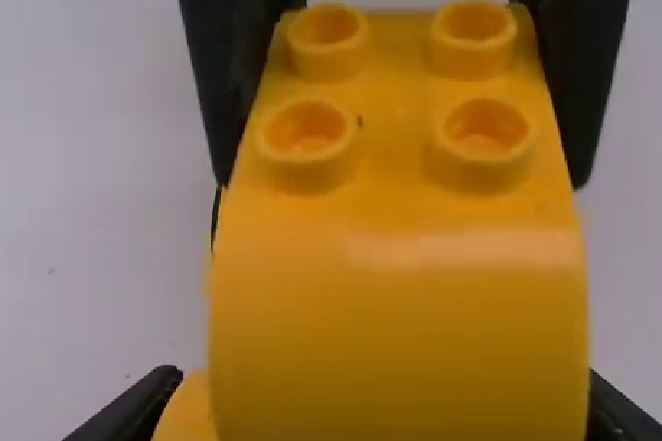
fingertip distance (the rounded yellow brick at (x=393, y=329)):
2 inches
